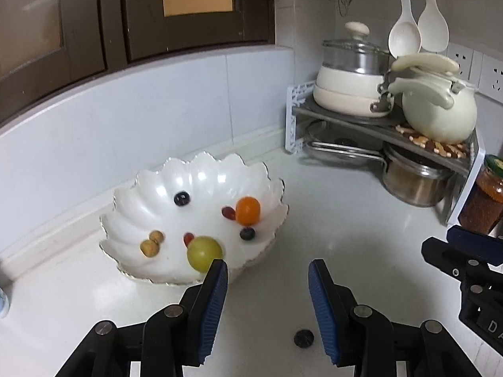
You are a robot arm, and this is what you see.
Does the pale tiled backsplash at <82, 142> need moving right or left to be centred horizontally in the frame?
Right
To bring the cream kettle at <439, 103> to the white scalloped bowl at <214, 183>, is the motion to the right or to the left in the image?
Left
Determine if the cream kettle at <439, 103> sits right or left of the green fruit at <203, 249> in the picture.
Right
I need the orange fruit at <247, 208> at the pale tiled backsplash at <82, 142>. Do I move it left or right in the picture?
Left
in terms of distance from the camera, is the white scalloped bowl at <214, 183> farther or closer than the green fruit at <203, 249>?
Farther
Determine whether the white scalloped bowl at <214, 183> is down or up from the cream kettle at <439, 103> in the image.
Down
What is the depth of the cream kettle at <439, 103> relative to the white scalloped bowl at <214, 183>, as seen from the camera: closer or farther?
Closer
